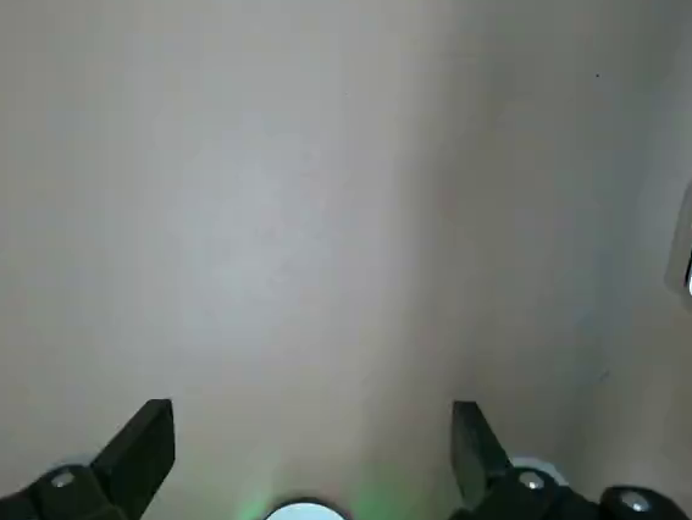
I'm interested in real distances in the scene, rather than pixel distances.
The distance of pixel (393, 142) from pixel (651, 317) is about 0.420 meters.
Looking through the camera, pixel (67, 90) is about 0.571 meters away.
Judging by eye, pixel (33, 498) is 0.093 meters from the camera.
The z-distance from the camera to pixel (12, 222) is 0.612 meters.
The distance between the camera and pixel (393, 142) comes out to 0.583 meters.
